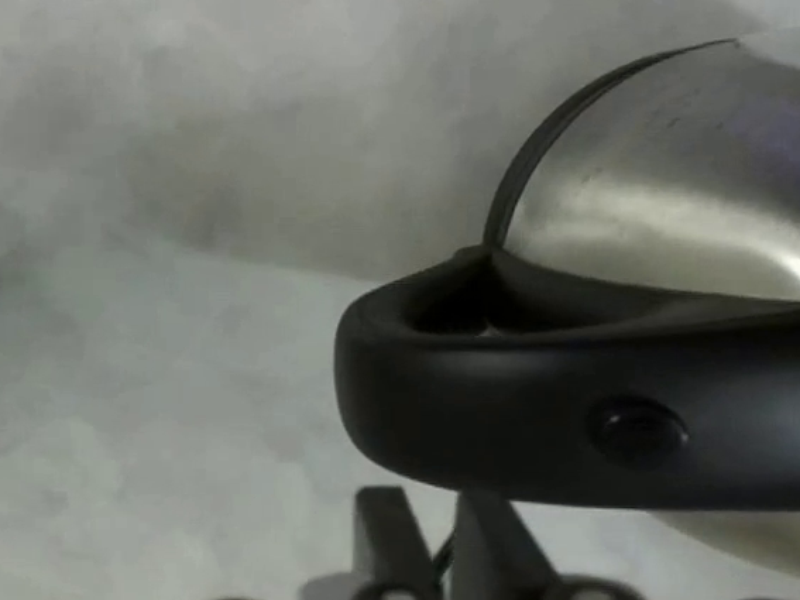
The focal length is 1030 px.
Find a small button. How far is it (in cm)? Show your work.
Pixel: (638, 431)
Edges: (588, 419), (685, 444)
Apparent size = sqrt((685 - 588)^2 + (444 - 419)^2) = 100 px
Physical size: about 1.9 cm
Distance from the camera = focal length * physical size / apparent size = 1030 * 1.9 / 100 = 19.6 cm
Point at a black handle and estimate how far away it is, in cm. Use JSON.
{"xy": [521, 404], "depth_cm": 21.0}
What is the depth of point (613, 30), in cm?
39.2
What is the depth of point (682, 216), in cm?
26.5
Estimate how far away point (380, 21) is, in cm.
39.7
